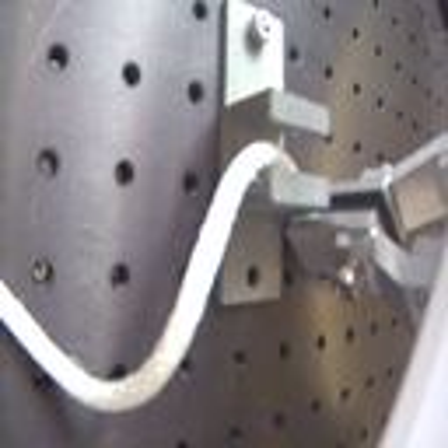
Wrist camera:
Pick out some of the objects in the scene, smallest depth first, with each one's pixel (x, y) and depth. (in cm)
- white rope: [148, 379], 9.2 cm
- gray metal bracket: [253, 99], 11.9 cm
- silver metal screw: [260, 29], 13.5 cm

